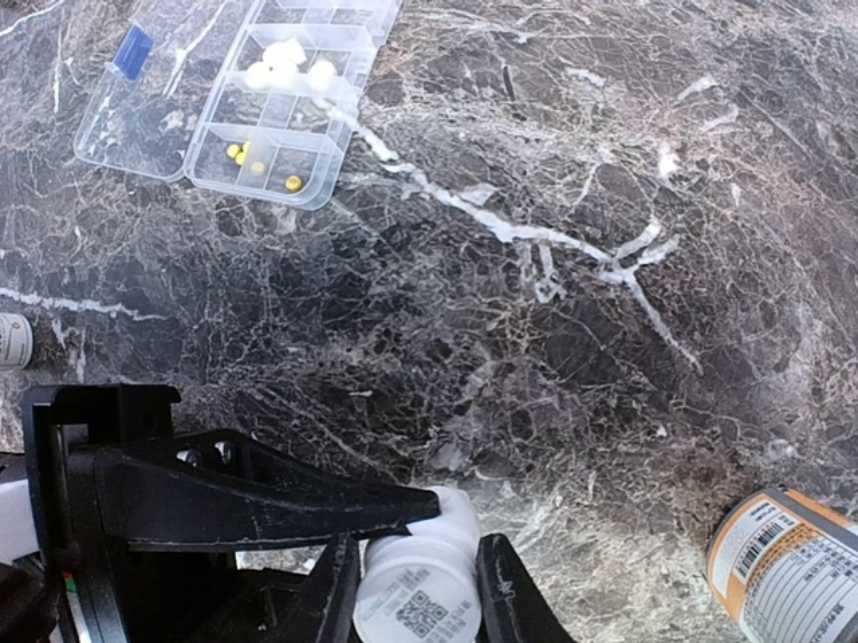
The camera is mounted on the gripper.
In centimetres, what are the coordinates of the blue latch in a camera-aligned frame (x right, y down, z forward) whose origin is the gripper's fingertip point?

[-14.5, -18.9, 8.2]

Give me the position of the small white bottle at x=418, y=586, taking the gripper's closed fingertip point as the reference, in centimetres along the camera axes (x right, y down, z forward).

[0.0, -0.1, -1.4]

